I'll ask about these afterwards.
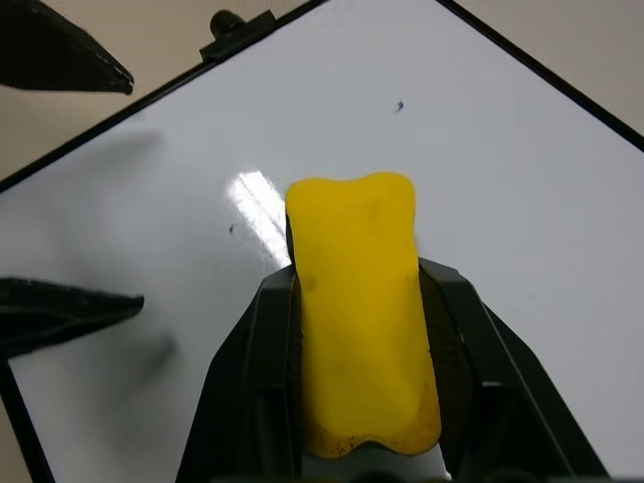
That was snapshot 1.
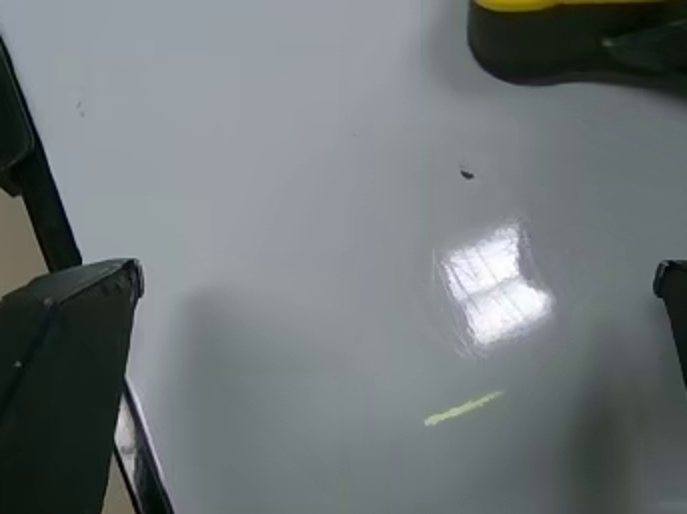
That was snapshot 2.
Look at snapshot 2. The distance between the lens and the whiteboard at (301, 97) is 13.0cm.
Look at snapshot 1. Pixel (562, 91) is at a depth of 14.2cm.
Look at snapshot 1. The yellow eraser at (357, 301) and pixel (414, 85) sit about 9.9cm from each other.
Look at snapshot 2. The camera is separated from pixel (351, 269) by 12.0cm.
